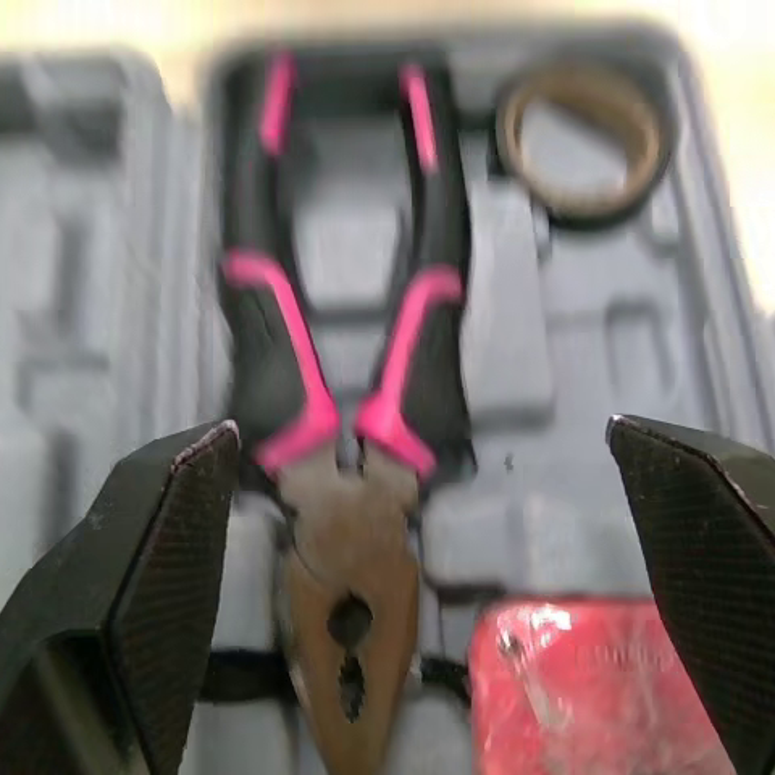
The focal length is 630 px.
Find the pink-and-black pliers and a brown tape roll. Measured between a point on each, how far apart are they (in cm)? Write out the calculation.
Pink-and-black pliers: pixel (347, 612), depth: about 11.9 cm
Brown tape roll: pixel (591, 92), depth: about 15.6 cm
Difference in the image plane: about 13.0 cm
Depth difference = 15.6 - 11.9 = 3.7 cm
Distance = sqrt(difference in the image plane^2 + depth difference^2) = sqrt(13.0^2 + 3.7^2) = 13.5 cm
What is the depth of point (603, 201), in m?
0.149
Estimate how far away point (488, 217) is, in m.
0.149
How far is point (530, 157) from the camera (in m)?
0.154
